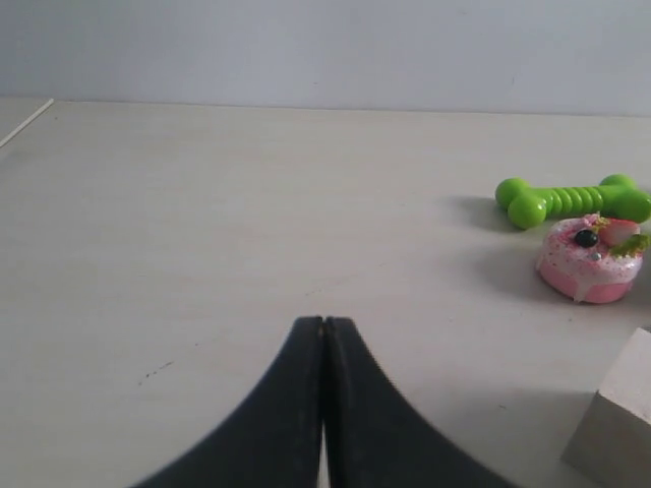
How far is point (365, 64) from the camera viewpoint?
640mm

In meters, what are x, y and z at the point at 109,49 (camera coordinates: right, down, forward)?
(-0.270, -0.217, 0.636)

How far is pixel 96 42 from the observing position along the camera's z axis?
632 mm

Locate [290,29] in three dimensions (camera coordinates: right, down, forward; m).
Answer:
(-0.041, -0.235, 0.617)

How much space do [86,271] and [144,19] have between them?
0.36 meters

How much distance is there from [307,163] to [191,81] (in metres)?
0.22

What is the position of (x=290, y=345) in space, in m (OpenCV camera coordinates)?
(-0.007, 0.025, 0.099)

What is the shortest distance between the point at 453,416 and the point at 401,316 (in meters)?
0.08

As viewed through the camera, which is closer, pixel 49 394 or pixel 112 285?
pixel 49 394

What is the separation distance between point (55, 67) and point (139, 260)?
0.39 meters

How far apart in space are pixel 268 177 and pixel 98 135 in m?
0.22

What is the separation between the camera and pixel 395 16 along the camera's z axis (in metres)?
0.60

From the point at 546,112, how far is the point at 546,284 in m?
0.36

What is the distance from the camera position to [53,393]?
0.31 meters

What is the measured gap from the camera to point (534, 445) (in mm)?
285

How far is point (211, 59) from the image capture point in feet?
2.10

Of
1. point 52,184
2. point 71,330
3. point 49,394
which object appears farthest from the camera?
point 52,184

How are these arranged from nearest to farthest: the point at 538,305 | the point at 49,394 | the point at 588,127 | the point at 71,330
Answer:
the point at 49,394, the point at 71,330, the point at 538,305, the point at 588,127

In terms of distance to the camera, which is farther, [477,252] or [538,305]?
[477,252]

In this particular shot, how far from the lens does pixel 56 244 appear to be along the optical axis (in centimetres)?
42.6

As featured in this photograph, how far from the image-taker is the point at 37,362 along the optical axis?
0.33m

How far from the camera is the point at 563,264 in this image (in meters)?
0.37

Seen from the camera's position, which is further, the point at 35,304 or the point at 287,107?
the point at 287,107
